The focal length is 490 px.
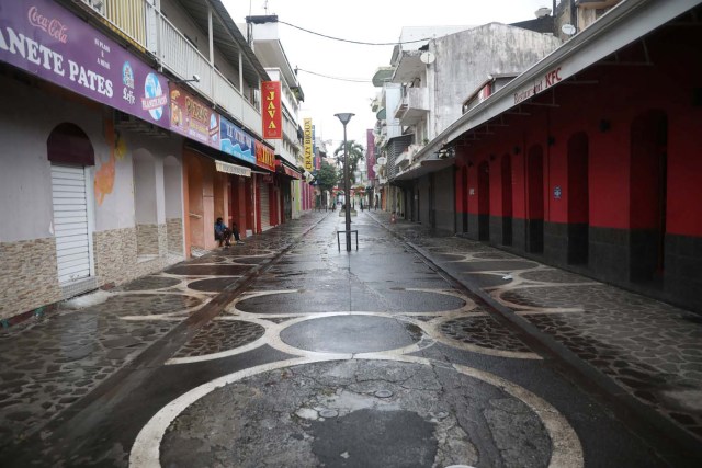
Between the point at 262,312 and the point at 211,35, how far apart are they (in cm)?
902

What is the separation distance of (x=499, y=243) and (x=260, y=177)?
1514 centimetres

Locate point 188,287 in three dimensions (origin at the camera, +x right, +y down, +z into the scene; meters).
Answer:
(-3.28, 1.08, 9.85)

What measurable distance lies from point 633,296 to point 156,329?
24.1 feet

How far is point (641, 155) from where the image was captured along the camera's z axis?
8.42 m

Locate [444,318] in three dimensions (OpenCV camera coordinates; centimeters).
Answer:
(136, 122, 706)

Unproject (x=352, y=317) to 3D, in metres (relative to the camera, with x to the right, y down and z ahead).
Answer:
(0.02, 1.21, 7.09)

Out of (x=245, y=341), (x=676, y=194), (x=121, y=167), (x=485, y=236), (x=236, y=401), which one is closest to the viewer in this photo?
(x=236, y=401)

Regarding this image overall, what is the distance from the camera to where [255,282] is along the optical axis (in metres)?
10.6

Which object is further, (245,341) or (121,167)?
(121,167)

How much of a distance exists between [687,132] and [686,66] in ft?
3.03

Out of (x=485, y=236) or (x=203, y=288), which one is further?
(x=485, y=236)

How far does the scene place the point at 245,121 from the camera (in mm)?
18578

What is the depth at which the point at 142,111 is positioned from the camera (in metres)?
9.00

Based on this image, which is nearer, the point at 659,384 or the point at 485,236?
the point at 659,384

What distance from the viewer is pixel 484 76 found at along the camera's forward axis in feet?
90.6

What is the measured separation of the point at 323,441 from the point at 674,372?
135 inches

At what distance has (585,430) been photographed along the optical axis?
356cm

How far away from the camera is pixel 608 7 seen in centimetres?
1777

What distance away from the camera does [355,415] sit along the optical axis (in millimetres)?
3797

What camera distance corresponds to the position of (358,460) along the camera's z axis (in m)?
3.16

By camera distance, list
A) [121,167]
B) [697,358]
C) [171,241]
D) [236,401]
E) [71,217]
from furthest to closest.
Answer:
[171,241]
[121,167]
[71,217]
[697,358]
[236,401]

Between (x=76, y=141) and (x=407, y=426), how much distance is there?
7.76m
